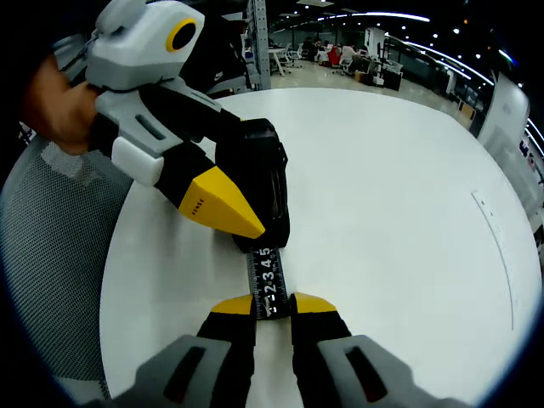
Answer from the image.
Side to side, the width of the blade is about 2 centimeters.
